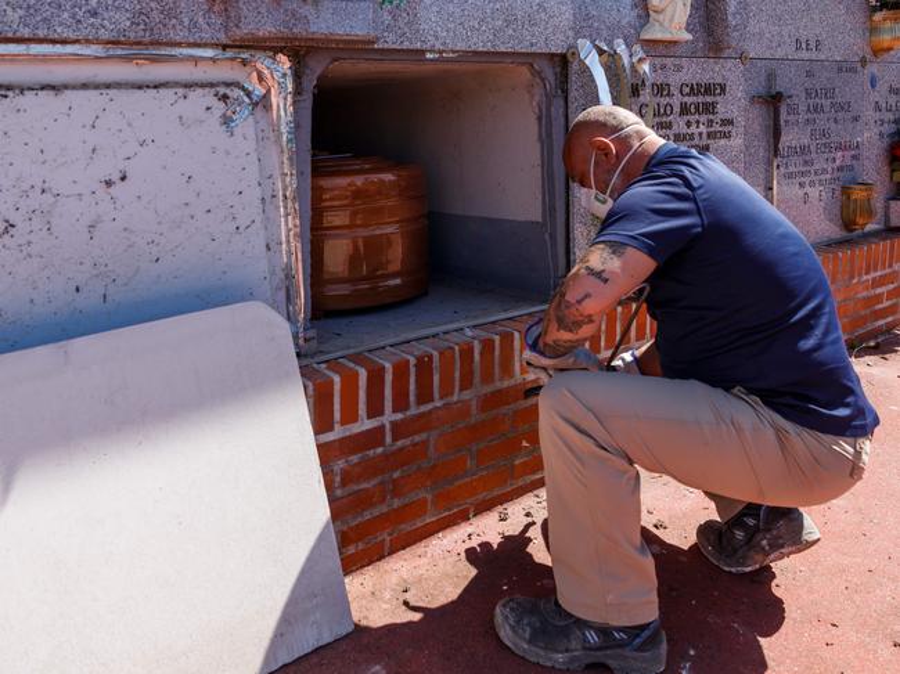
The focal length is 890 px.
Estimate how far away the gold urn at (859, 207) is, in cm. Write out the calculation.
Endpoints: (857, 181), (857, 231)
Physical span ≈ 26.5 cm
Span in the image = 231 − 181 = 50 px
Depth = focal length × physical span / span in the image = 890 × 26.5 / 50 = 471.7 cm
